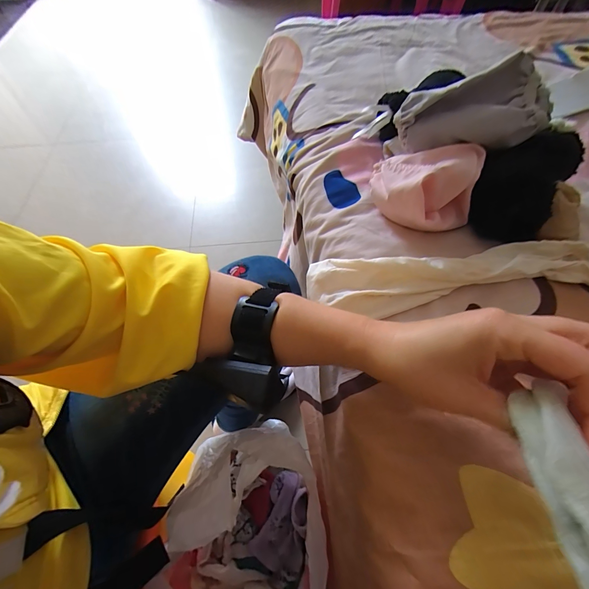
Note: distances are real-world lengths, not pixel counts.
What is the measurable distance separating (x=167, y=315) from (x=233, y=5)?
223.1 centimetres

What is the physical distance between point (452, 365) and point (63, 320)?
249 millimetres

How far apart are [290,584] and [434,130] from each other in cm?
69.3

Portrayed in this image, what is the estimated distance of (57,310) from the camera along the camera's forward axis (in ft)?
0.648

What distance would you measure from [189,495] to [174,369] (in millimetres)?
199

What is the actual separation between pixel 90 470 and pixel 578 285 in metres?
0.535

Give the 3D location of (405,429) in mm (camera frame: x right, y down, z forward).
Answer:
(88, 108, 238)

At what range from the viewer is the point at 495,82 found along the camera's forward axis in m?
0.290

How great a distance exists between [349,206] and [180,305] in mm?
223

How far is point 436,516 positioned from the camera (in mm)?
207

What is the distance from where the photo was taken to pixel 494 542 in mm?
196

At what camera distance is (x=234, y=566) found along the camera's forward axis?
19.65 inches

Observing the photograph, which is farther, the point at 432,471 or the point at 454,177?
the point at 454,177

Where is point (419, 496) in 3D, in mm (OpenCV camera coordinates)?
(90, 146, 216)

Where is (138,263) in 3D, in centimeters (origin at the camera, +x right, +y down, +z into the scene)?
(-13.3, -2.7, 25.5)

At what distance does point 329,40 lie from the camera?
0.568 metres

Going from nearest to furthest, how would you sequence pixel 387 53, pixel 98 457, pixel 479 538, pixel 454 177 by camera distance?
pixel 479 538 → pixel 454 177 → pixel 98 457 → pixel 387 53

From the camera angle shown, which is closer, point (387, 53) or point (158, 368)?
point (158, 368)

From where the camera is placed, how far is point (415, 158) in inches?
12.18

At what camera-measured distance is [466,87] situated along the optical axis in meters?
0.292

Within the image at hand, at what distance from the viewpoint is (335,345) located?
221 mm

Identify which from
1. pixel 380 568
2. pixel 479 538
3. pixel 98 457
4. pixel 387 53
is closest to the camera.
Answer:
pixel 479 538

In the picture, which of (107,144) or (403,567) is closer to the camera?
(403,567)
